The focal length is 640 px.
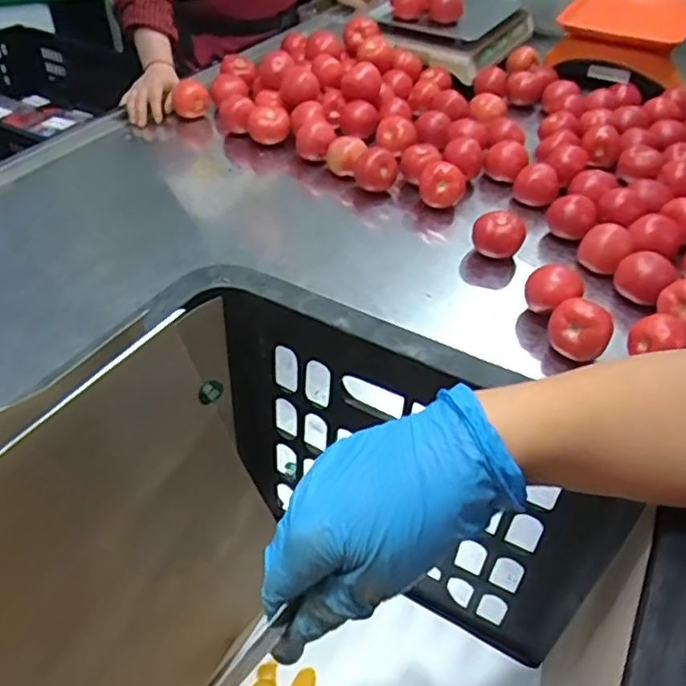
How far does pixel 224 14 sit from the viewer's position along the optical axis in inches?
51.89

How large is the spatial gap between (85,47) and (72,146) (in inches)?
42.43

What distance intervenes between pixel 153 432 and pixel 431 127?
83.3cm

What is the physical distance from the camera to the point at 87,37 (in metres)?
1.914

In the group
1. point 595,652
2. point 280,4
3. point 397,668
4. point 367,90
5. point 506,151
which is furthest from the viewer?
point 280,4

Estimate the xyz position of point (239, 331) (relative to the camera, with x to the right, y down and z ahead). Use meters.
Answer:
(-0.072, -0.008, 0.448)

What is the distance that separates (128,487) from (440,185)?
67.2 centimetres

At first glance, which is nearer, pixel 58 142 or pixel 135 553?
pixel 135 553

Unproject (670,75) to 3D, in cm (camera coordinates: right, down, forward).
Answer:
(56.9, -46.6, 111.7)

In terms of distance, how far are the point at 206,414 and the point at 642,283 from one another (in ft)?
2.003

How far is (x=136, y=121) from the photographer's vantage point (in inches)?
43.94

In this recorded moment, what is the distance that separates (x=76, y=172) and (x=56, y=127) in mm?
348

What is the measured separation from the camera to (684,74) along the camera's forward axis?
1.140 m

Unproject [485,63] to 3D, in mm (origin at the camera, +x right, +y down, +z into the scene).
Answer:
(262, -515, 1183)

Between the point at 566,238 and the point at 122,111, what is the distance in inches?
31.15

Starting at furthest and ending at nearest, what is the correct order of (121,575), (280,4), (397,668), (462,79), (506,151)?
(280,4) > (462,79) > (506,151) > (397,668) > (121,575)

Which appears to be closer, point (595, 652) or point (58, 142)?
point (595, 652)

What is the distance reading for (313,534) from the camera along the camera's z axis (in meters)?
0.272

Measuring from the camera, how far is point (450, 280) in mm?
857

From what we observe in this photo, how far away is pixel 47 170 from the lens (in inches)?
39.46

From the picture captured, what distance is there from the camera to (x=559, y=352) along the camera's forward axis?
729mm

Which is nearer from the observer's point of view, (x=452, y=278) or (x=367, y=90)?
(x=452, y=278)

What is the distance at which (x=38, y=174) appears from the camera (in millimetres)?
995
